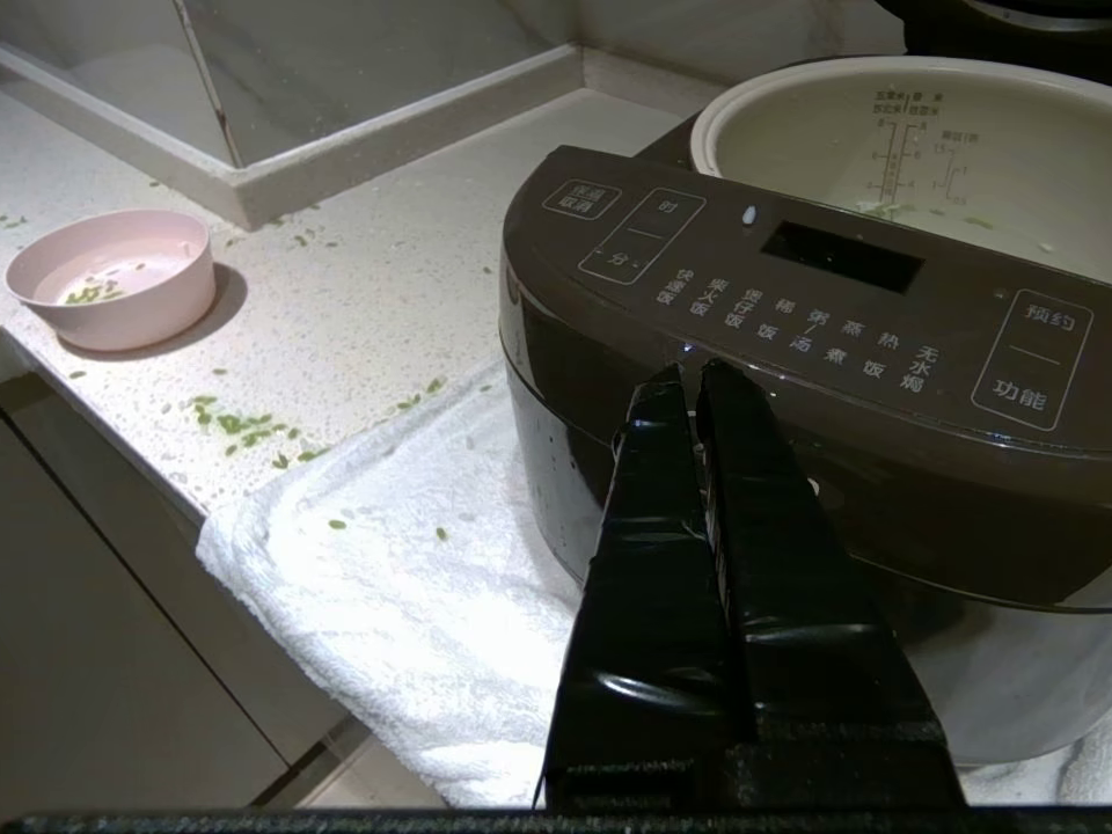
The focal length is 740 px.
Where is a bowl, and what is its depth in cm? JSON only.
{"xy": [112, 276], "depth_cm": 53.2}
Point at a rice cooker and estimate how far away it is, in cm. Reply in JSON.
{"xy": [936, 270], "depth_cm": 20.0}
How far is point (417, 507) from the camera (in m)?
0.391
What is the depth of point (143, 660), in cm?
76.0
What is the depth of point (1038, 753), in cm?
23.7
